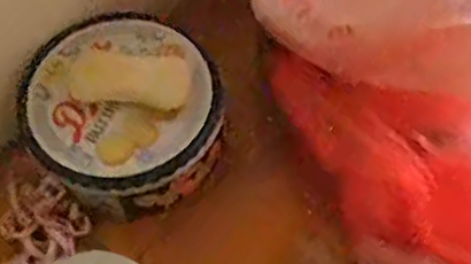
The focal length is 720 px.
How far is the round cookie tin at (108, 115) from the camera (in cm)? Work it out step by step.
Endpoints: (17, 114), (224, 114)
Physical span ≈ 15.9 cm
Apparent span = 224 - 17 = 207 px
Depth = focal length × physical span / apparent span = 720 × 15.9 / 207 = 55.3 cm
